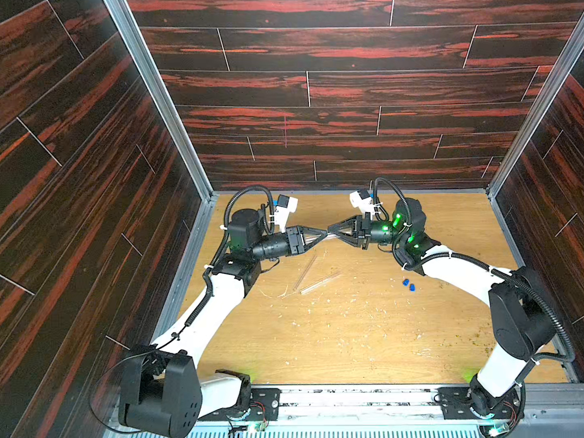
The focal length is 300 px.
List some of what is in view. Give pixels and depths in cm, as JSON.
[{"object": "clear test tube", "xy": [312, 261], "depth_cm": 101.0}, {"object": "clear test tube", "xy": [335, 276], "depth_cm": 97.8}]
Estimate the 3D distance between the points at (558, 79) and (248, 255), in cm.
99.2
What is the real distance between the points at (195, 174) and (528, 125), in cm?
120.2
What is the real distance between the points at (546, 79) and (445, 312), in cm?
76.9
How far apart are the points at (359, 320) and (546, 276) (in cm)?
61.3
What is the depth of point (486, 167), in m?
1.17
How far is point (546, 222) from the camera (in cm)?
94.0
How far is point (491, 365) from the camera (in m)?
0.60
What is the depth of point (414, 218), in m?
0.64
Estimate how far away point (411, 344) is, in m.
0.85
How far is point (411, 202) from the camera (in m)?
0.67
